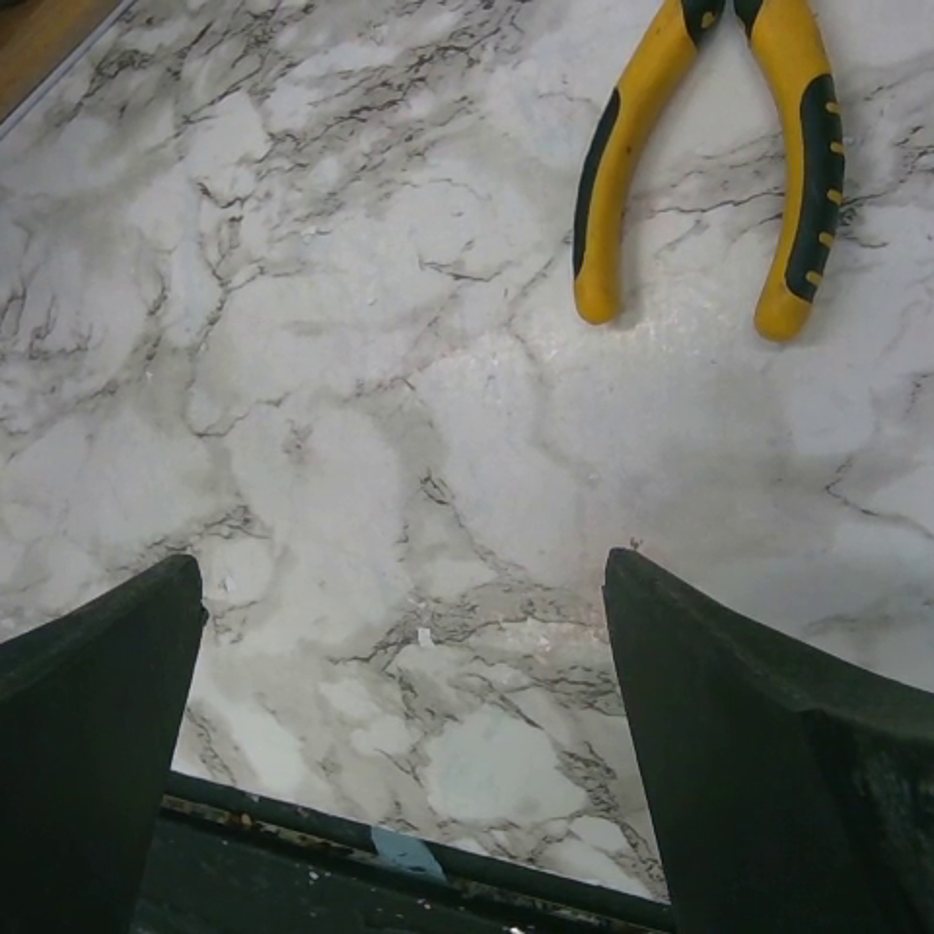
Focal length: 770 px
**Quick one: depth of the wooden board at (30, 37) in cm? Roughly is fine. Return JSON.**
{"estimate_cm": 33}

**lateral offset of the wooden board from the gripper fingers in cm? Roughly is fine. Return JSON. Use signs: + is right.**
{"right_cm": -17}

